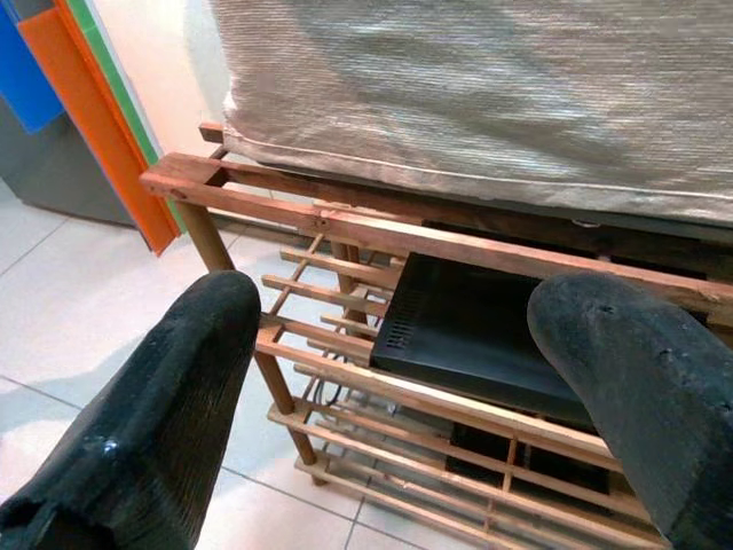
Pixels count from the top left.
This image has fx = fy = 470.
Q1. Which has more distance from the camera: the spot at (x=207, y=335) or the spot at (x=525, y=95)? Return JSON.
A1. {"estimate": "spot at (x=525, y=95)"}

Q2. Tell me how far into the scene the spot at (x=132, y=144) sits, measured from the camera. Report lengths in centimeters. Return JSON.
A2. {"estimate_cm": 109.2}

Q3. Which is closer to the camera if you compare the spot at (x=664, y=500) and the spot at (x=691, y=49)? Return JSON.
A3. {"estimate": "spot at (x=664, y=500)"}

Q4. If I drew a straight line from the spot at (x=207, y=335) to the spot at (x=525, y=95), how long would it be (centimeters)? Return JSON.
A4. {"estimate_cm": 19.1}

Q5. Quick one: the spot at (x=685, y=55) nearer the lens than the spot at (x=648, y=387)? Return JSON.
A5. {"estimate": false}

